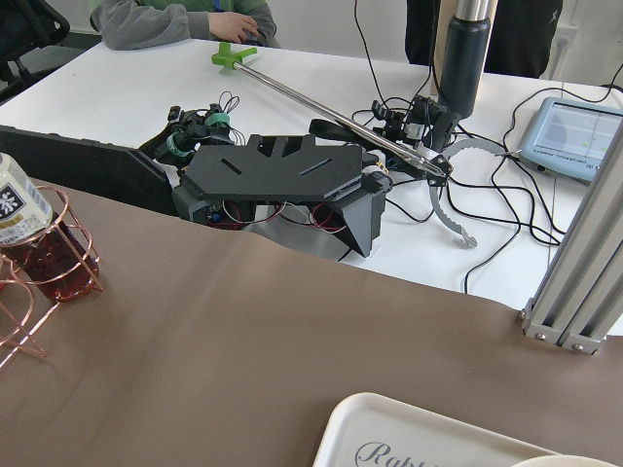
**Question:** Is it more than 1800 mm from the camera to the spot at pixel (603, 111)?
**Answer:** No

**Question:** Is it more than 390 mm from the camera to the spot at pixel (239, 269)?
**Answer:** Yes

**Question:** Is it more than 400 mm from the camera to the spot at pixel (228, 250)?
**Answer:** Yes

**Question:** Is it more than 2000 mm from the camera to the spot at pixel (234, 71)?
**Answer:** No

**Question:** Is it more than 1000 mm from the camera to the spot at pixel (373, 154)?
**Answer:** No

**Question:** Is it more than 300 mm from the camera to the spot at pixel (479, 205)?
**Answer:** Yes

